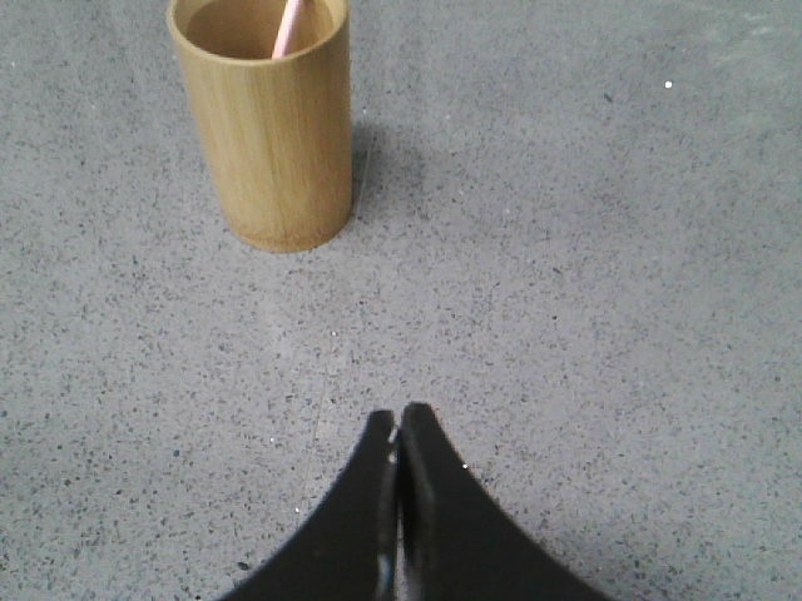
### What lateral and vertical jog brings the TCP onto the line toward the tan bamboo cylinder?
[A] right: 60mm, then up: 45mm
[B] left: 60mm, then up: 45mm
[C] right: 60mm, then down: 45mm
[D] left: 60mm, then down: 45mm
[B] left: 60mm, then up: 45mm

### Is the thin pale pink chopstick located at the right of the gripper, in this picture?
[A] No
[B] Yes
[A] No

### If we only count the gripper's forward direction, how far is the tan bamboo cylinder from the fingertips?
[A] 92mm
[B] 130mm
[C] 185mm
[D] 64mm
[C] 185mm

